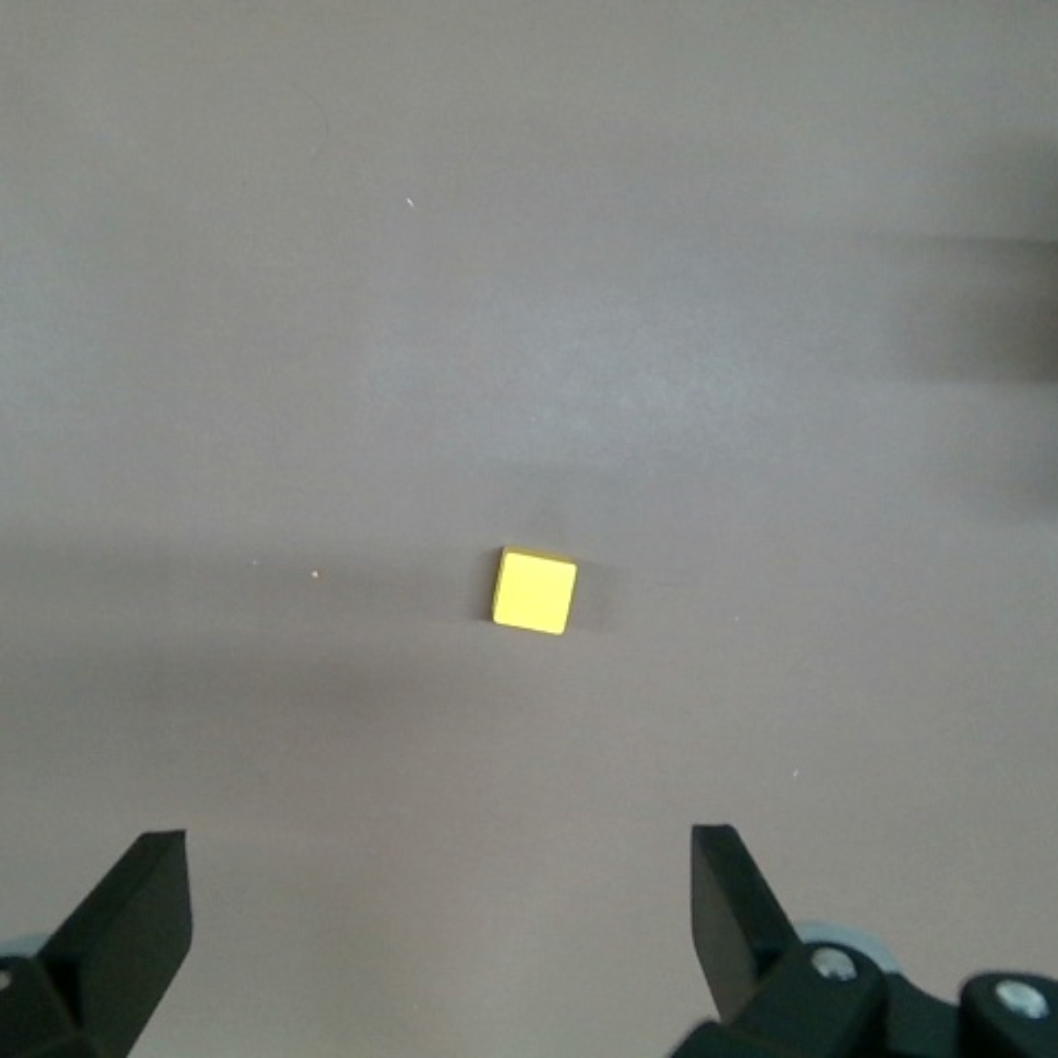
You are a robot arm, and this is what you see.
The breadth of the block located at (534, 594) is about 54mm.
